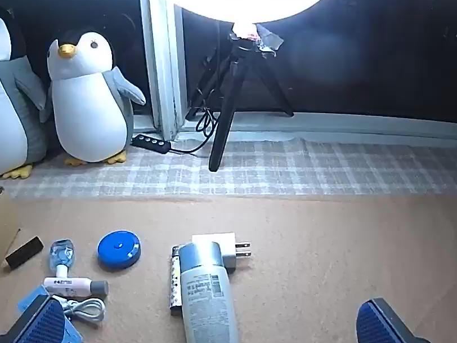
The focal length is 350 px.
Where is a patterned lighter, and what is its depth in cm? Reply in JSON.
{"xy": [174, 286], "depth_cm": 34.9}
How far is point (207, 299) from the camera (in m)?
0.30
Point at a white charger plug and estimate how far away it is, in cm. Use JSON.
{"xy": [227, 250], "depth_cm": 36.6}
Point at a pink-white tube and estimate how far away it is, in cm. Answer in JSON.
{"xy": [75, 286], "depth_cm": 33.9}
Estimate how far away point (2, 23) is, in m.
0.42
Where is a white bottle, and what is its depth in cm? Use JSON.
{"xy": [210, 315], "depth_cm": 29.7}
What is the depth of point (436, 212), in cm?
42.6
